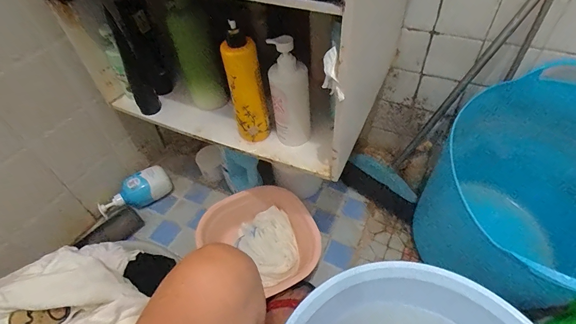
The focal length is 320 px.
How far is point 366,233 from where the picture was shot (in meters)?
0.890

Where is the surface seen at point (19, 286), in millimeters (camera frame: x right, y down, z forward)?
(-423, 196, 506)

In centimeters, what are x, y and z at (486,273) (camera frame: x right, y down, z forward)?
(36.8, 20.7, 59.4)

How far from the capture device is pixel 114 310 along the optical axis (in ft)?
1.692

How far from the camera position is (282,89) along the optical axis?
53.3 centimetres

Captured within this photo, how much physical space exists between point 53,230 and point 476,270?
37.71 inches

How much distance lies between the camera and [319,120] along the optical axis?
62.5cm

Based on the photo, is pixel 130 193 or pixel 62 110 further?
pixel 130 193

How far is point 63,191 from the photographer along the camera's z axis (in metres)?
0.813

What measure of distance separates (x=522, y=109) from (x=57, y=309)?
3.371ft

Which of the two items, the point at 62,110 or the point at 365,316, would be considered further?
the point at 62,110

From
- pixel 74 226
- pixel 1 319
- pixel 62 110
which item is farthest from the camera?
pixel 74 226

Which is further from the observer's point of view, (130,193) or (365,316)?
(130,193)

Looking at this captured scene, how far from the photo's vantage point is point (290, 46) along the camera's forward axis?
0.500 metres

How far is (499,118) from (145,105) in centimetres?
85.6

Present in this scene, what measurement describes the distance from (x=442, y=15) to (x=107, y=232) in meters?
1.004

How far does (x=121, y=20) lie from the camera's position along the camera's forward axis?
0.610 meters

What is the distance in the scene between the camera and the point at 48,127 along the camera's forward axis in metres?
0.732

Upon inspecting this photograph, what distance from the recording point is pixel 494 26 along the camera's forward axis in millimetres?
689

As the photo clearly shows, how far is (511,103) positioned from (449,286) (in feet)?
1.673

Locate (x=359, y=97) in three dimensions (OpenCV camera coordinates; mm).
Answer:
(126, -114, 567)

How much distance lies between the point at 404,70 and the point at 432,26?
0.130m

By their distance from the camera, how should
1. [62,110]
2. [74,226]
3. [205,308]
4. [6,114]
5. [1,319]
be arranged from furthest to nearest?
[74,226] → [62,110] → [6,114] → [1,319] → [205,308]
